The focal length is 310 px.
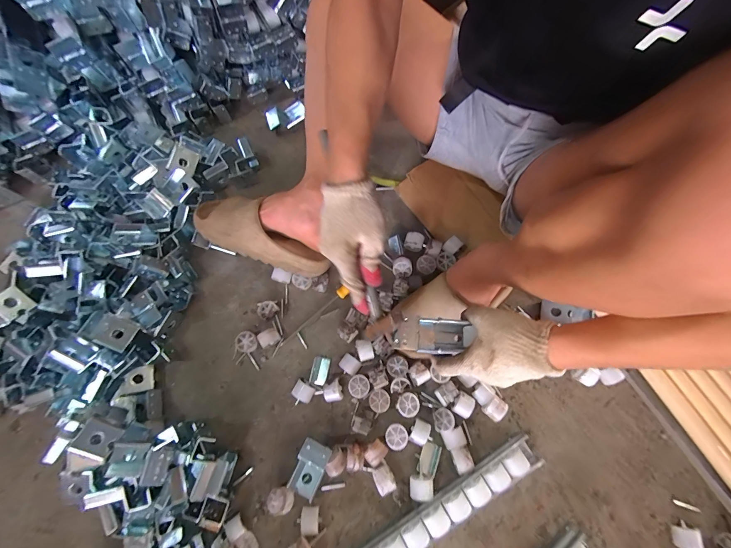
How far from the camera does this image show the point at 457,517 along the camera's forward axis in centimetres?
44.2

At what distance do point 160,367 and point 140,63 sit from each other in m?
0.59

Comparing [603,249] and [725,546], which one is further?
[725,546]

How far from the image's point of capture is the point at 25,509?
0.49m

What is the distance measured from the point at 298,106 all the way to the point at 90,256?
499 millimetres

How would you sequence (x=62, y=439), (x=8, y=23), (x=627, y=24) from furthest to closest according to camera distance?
(x=8, y=23) → (x=62, y=439) → (x=627, y=24)

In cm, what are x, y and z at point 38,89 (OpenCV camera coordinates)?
(-60.7, -34.4, 58.0)

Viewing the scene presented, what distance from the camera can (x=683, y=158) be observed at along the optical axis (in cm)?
16.0

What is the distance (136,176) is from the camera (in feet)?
1.89

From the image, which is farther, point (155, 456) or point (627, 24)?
point (155, 456)

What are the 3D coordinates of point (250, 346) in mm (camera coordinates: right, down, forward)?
(-198, 125, 537)

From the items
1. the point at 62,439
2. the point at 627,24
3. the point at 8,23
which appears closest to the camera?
the point at 627,24

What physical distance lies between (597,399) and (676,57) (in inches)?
20.51

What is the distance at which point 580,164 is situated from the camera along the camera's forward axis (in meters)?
0.26

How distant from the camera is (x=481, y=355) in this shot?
1.172 feet

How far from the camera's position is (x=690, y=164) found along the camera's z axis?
0.510ft

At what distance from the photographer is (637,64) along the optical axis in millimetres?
195

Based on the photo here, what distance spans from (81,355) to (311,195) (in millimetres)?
450

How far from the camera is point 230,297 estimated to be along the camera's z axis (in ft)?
1.92

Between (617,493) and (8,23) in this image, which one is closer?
(617,493)

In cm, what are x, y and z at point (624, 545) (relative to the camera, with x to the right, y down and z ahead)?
(38.5, 40.3, 46.3)

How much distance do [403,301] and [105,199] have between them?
23.32 inches

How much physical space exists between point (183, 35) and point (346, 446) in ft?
2.60
